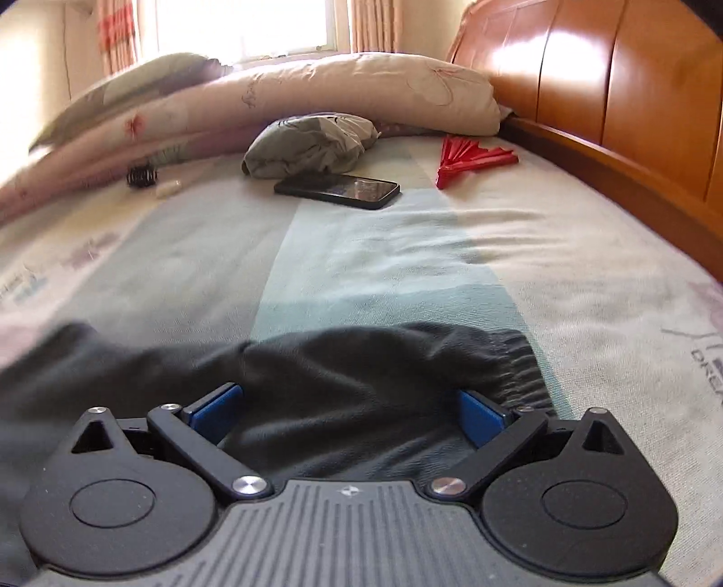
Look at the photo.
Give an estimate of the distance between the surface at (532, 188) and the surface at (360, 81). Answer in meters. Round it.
About 0.47 m.
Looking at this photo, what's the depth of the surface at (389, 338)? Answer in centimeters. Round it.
About 15 cm.
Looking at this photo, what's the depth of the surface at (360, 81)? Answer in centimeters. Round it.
About 63 cm.
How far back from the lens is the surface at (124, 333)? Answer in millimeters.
About 213 mm.
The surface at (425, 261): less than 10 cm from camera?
No.
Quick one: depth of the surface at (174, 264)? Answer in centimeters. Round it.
About 29 cm.
